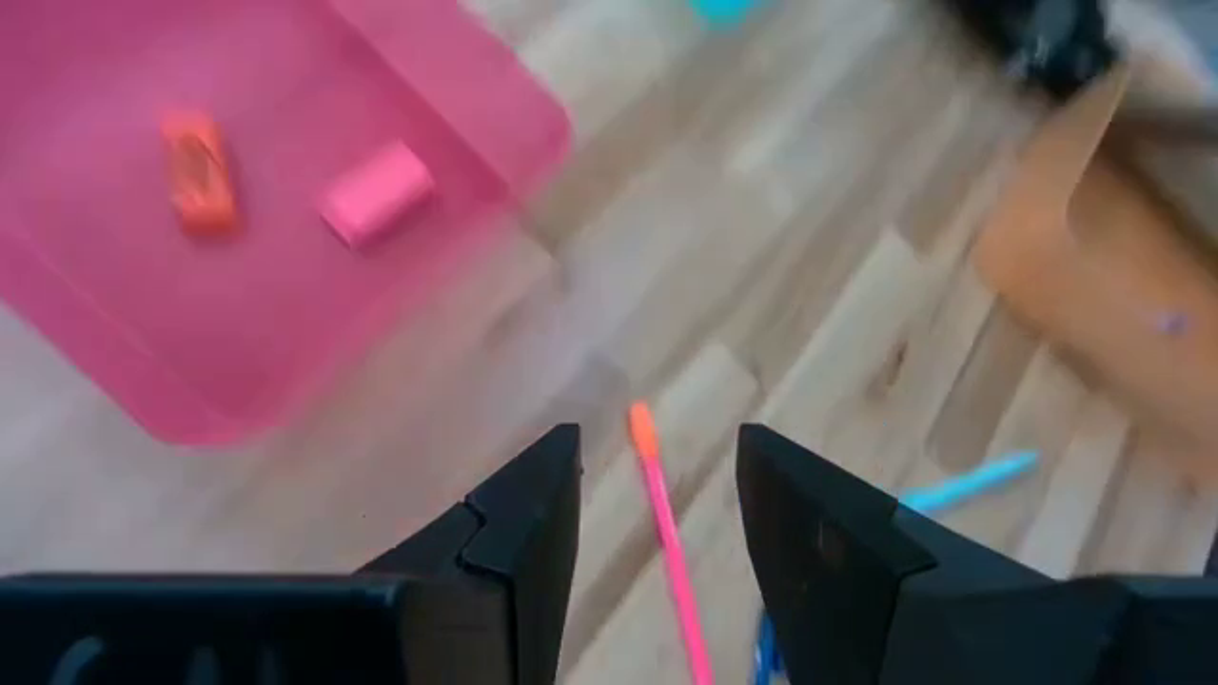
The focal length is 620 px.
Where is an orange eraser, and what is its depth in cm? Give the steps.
Location: (196, 170)
Edges: (191, 112), (209, 234)
Size in the image = √((209 - 191)² + (234 - 112)²) = 123 px
Real size ≈ 5.4 cm
Depth = focal length · real size / size in the image = 620 · 5.4 / 123 = 27.2 cm
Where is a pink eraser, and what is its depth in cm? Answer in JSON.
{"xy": [373, 195], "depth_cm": 28.0}
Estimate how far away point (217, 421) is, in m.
0.249
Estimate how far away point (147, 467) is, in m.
0.239
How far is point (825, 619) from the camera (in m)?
0.075
